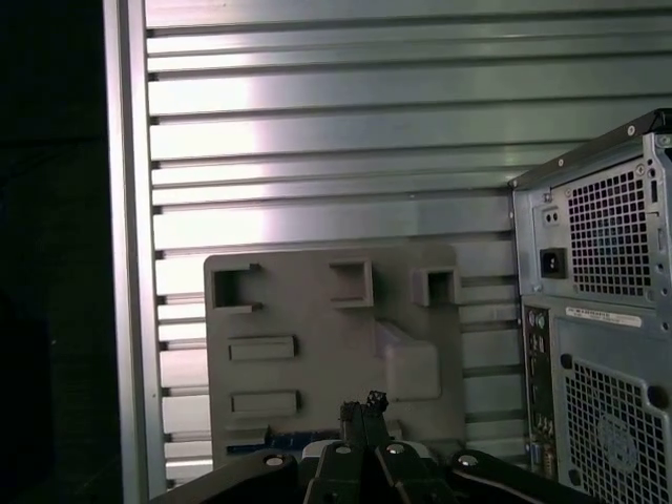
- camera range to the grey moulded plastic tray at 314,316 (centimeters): 35.6
